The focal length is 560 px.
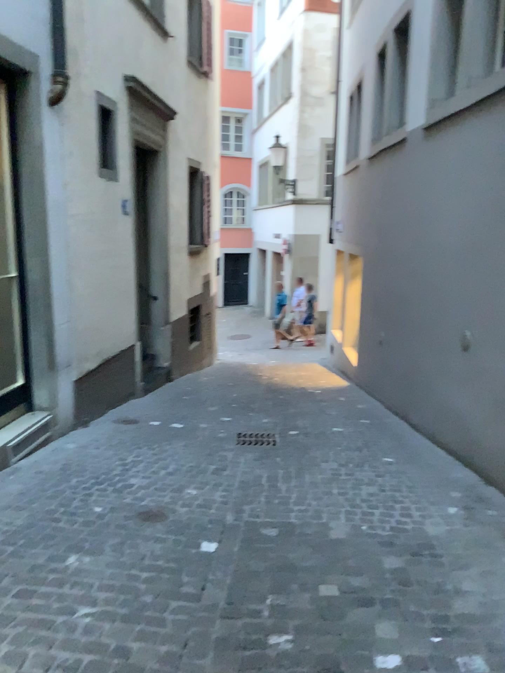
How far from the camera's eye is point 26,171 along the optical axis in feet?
14.0

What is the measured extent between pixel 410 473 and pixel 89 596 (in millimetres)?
2591

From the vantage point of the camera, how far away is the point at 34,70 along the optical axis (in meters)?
4.20

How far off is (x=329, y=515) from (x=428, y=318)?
2329mm

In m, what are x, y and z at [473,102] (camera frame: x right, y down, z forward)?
(1.66, -1.69, 4.16)

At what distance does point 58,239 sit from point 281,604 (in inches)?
133

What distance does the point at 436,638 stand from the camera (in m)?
2.14

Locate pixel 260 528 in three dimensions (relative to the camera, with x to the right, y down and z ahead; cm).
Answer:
(5, 113, 316)

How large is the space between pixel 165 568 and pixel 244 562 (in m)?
0.39

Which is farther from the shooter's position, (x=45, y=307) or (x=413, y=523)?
(x=45, y=307)

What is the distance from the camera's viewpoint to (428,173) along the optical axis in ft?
16.3

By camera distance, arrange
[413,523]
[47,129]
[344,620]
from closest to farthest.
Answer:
[344,620] < [413,523] < [47,129]

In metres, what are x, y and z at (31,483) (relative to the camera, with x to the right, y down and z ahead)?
(-1.44, 1.01, 3.64)

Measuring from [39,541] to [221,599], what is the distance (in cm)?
104

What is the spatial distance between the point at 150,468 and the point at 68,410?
1157 millimetres

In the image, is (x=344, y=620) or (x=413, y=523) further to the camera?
(x=413, y=523)

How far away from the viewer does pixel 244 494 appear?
370cm

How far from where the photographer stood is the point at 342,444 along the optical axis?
194 inches

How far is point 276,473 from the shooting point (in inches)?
163

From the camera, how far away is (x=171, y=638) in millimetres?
2129

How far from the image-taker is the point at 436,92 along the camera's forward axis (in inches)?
186

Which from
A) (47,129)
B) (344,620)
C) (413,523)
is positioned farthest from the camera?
(47,129)
